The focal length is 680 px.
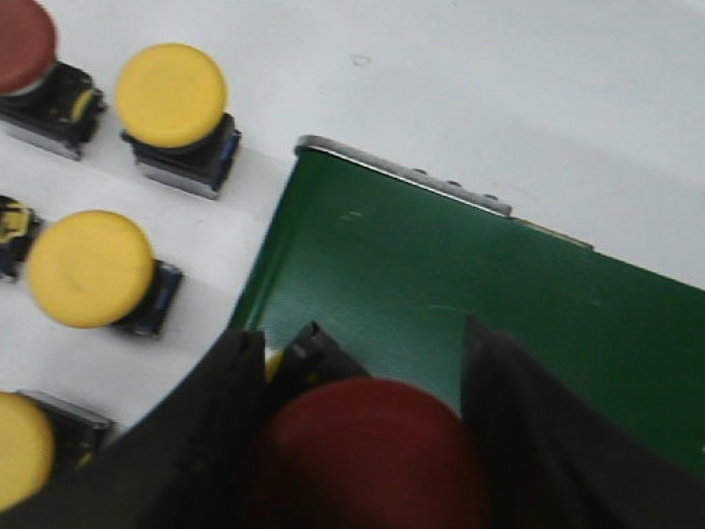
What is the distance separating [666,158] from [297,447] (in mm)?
289

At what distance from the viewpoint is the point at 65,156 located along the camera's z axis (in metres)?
0.295

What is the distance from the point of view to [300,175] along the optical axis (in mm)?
239

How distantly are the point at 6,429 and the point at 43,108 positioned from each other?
0.401 ft

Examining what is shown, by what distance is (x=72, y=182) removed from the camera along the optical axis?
296 mm

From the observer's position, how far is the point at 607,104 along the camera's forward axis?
33.2cm

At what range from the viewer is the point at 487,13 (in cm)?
33.6

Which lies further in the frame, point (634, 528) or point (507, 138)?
point (507, 138)

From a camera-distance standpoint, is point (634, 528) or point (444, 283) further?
point (444, 283)

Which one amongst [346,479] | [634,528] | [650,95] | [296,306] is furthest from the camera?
[650,95]

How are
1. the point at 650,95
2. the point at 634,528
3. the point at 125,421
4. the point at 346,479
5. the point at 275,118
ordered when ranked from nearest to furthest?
the point at 634,528, the point at 346,479, the point at 125,421, the point at 275,118, the point at 650,95

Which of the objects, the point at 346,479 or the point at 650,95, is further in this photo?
the point at 650,95

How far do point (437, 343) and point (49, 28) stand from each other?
172 mm

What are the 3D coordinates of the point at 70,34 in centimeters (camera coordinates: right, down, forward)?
(-12.9, -10.6, 31.0)

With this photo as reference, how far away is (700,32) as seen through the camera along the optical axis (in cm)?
34.7

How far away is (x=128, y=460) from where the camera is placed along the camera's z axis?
0.080 meters

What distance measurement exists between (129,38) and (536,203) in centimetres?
20.5

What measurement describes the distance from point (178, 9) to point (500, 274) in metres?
0.200

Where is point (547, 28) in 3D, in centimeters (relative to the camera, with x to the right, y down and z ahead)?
(9.9, -11.9, 33.7)

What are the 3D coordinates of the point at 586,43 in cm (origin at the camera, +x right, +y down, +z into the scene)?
(11.8, -11.1, 33.8)

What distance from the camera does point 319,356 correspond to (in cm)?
14.4

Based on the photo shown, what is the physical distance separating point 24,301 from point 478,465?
237 millimetres

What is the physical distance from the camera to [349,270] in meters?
0.233
